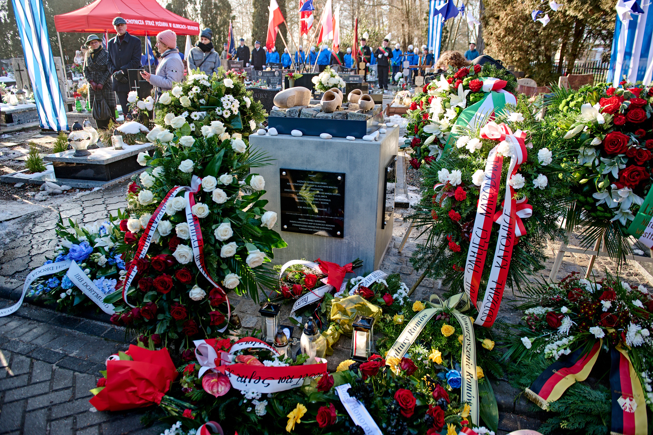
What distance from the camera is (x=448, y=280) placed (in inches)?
120

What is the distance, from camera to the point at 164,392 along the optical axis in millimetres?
2312

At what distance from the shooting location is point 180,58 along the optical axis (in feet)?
21.8

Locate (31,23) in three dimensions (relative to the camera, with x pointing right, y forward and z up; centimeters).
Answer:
(-561, 755, 368)

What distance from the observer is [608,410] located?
2.17 metres

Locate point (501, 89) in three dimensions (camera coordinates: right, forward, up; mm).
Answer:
(1618, 3668, 1178)

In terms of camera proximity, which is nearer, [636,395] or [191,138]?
[636,395]

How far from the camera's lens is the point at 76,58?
19281 mm

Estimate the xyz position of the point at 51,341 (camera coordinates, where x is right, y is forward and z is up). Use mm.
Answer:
(-2002, 2898, -904)

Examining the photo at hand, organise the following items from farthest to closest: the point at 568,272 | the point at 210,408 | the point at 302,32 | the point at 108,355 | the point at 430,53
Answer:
the point at 430,53 → the point at 302,32 → the point at 568,272 → the point at 108,355 → the point at 210,408

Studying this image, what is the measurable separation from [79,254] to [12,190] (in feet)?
12.5

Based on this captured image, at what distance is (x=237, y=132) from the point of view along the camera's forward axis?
494cm

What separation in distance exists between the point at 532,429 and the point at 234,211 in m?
2.28

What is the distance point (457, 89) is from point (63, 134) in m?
6.90

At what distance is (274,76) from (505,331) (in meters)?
14.2

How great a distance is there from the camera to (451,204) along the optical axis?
277 cm

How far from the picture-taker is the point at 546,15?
12.8m

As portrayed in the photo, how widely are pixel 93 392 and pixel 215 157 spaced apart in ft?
5.33

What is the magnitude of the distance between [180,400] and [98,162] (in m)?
5.10

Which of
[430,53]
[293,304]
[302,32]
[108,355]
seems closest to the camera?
[108,355]

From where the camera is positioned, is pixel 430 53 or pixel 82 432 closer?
pixel 82 432

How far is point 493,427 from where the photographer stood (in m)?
2.21

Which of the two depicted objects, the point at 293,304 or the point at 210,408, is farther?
the point at 293,304
